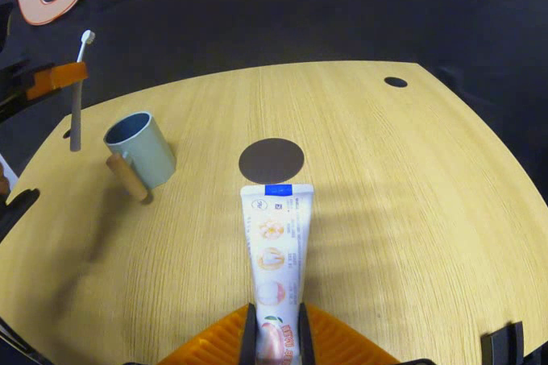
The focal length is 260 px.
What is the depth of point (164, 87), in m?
0.604
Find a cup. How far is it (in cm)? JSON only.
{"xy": [140, 148], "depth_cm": 30.3}
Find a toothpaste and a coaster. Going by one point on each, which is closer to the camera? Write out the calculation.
Toothpaste: at (275, 253), depth ≈ 12.1 cm
Coaster: at (271, 160), depth ≈ 35.8 cm
Comparison: 12.1 < 35.8
Closer to the camera: toothpaste
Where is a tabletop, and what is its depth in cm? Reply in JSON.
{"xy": [441, 221], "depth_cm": 26.2}
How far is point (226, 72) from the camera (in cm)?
60.3
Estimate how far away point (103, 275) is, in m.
0.267
